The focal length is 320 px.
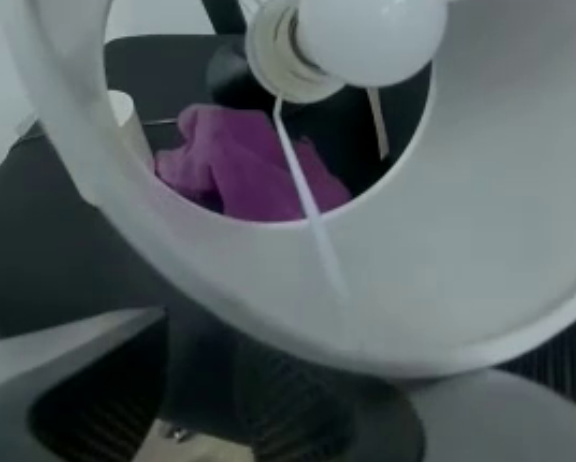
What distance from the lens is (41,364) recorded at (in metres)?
0.062

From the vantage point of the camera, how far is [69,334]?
0.079 meters

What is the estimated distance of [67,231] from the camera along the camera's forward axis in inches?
11.04

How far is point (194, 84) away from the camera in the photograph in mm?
387

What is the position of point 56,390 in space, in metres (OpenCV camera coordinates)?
(-0.048, 0.039, 0.060)

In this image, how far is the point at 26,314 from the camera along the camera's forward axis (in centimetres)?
24.6

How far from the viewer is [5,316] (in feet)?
0.795

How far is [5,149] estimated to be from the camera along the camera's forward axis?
0.758m

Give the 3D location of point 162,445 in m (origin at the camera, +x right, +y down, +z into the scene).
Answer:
(-0.229, 0.457, 0.605)

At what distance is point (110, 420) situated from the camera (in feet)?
0.284

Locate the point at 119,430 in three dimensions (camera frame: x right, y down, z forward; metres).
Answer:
(-0.050, 0.068, 0.093)

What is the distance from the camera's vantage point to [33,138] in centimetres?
34.4
